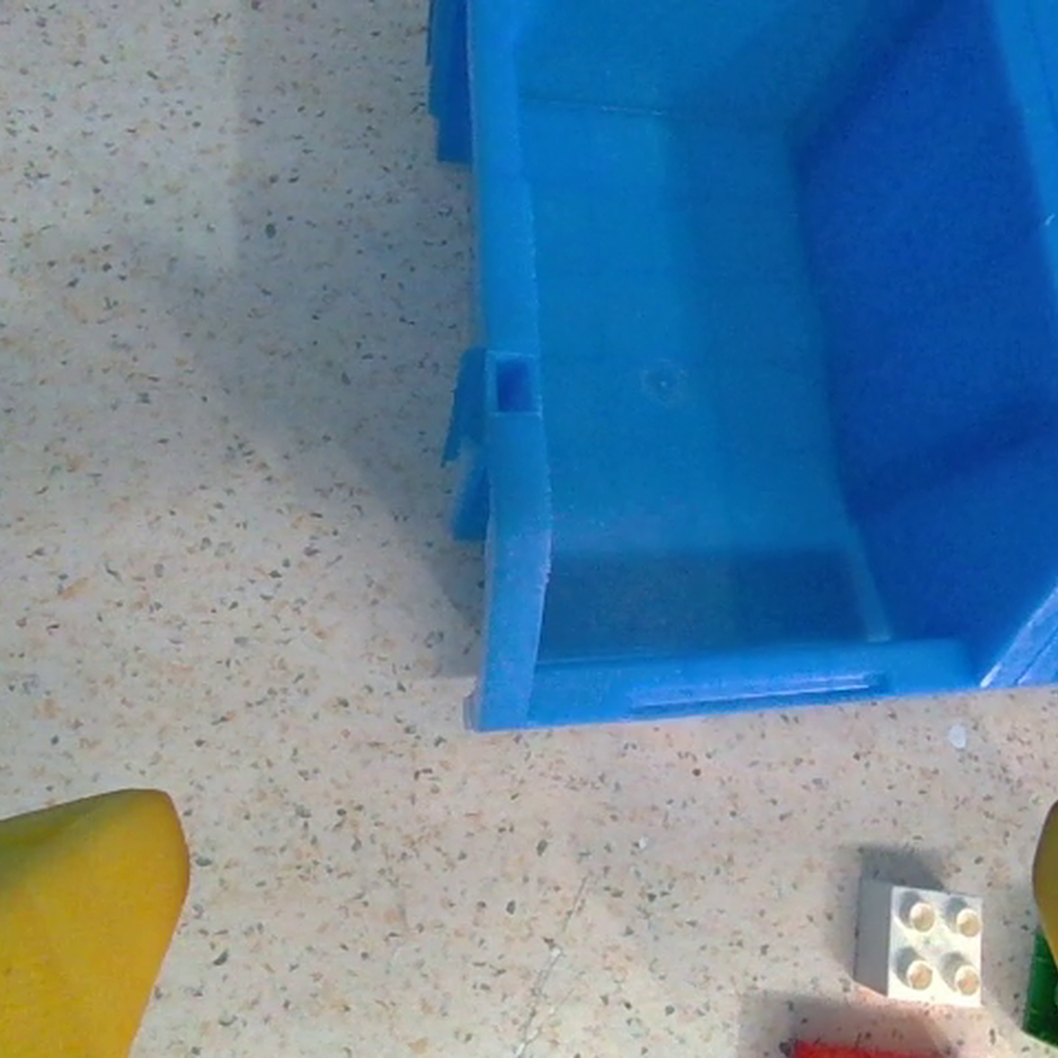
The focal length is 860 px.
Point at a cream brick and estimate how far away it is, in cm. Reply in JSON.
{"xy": [920, 944], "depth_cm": 25.6}
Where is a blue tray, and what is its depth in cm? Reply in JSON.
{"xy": [505, 552], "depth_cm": 16.5}
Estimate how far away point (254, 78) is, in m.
0.294
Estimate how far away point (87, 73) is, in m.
0.280
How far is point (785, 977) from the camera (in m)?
0.264
